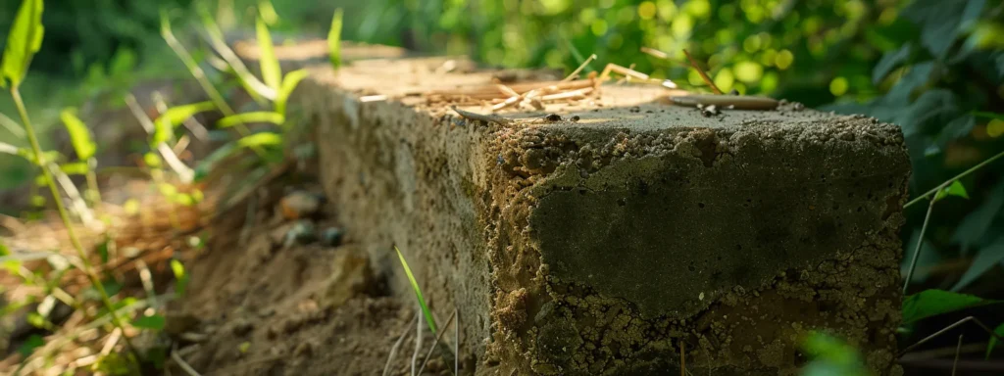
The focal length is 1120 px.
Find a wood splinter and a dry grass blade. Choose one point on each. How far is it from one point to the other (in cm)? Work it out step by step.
Wood splinter: at (482, 117), depth ~ 56.3 cm
Dry grass blade: at (501, 95), depth ~ 67.0 cm
Offset across the image ~ 2.2 cm
Depth offset = 67.0 - 56.3 = 10.7 cm
Total distance = sqrt(offset across the image**2 + depth offset**2) = sqrt(2.2**2 + 10.7**2) = 10.9 cm
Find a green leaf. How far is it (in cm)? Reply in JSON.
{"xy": [937, 304], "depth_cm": 57.5}
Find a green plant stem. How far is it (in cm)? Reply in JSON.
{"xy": [67, 217], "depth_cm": 78.1}
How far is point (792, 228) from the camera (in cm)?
52.7
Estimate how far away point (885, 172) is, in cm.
52.6
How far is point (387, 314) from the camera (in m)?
0.716
